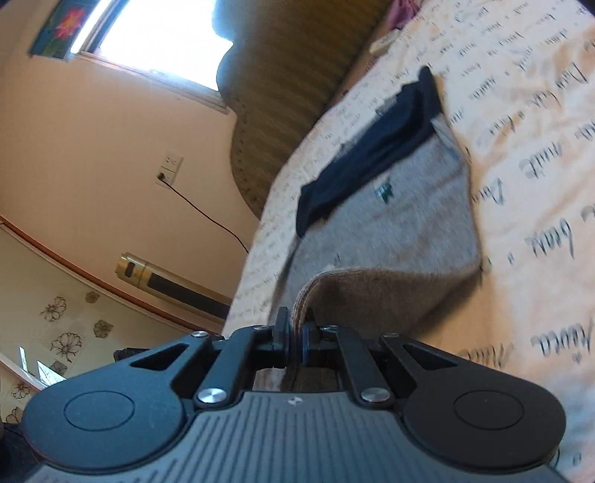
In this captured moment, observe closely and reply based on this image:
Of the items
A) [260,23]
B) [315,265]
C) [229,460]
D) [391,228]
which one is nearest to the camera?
[229,460]

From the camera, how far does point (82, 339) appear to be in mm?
947

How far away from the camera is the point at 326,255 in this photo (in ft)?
1.401

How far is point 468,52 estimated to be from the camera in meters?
0.258

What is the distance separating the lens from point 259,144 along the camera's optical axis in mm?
1200

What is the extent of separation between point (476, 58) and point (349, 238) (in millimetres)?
319

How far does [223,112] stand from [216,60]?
29.9 cm

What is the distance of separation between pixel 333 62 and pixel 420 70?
3.247 feet

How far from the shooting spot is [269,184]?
49.78 inches

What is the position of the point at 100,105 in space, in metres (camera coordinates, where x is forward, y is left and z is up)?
(1.029, 1.009, 0.743)

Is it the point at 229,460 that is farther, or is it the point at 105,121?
the point at 105,121

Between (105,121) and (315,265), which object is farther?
(105,121)

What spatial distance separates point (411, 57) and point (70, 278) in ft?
5.874

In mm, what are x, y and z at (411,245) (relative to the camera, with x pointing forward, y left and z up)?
(257, -114, 4)

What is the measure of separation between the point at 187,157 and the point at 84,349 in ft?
3.346

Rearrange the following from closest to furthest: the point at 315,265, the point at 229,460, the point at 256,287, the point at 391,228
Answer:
the point at 229,460
the point at 391,228
the point at 315,265
the point at 256,287

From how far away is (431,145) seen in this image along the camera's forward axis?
0.940 feet

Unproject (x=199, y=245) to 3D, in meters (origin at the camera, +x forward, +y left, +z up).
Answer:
(1.275, 0.464, 0.019)

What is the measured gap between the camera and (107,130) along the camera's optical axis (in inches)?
42.54

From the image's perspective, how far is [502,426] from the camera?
1.49 inches

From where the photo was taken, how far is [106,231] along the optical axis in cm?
122.1

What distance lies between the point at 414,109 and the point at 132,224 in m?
1.338

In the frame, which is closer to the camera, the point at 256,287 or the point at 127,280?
the point at 256,287
